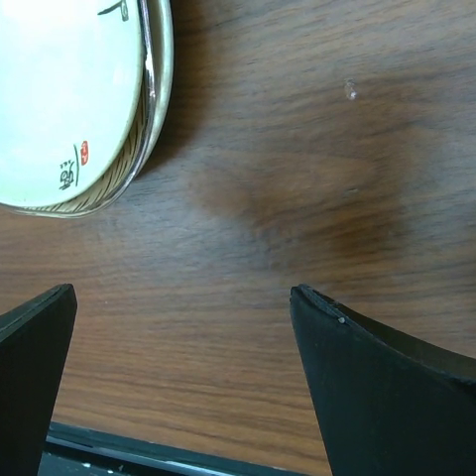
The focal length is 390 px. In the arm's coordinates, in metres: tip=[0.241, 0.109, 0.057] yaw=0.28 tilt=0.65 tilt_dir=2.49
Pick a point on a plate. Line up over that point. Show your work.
Plate: pixel (14, 93)
Going straight down, the gripper lands at: (222, 248)
Error right in the image ≈ -0.105 m
Error up in the image ≈ 0.071 m
Image right, in the arm's axes = (cos(yaw), sin(yaw)) = (cos(0.28), sin(0.28)) = (0.961, 0.276)
Image up, in the arm's axes = (-sin(yaw), cos(yaw)) = (-0.276, 0.961)
Move = error right · image right + error up · image up = -0.105 · (0.961, 0.276) + 0.071 · (-0.276, 0.961) = (-0.121, 0.039) m
Goal = tip + move = (0.241, 0.109) + (-0.121, 0.039) = (0.120, 0.148) m
Distance to move = √((-0.121)² + 0.039²) = 0.127 m
Lined up to begin with (within 0.02 m)? 0.127 ≥ 0.02, so no
